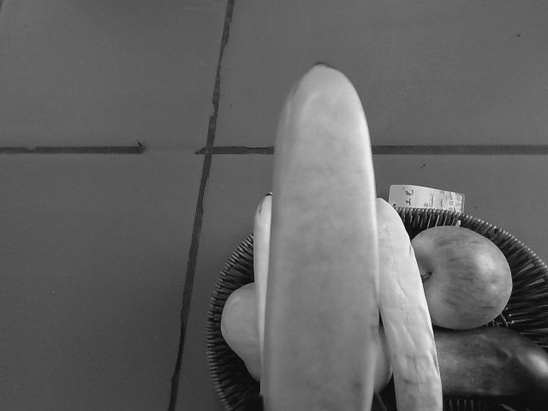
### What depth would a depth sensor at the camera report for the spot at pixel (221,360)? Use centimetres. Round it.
37 cm.

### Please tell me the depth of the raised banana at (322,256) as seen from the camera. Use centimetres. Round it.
11 cm.

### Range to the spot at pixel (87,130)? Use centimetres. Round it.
53 cm.

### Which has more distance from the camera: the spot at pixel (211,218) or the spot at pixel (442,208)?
The spot at pixel (211,218).

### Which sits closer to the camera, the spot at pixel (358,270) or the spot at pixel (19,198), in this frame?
The spot at pixel (358,270).

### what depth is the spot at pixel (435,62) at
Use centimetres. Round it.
44 cm.

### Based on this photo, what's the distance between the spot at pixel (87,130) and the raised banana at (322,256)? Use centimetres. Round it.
50 cm.

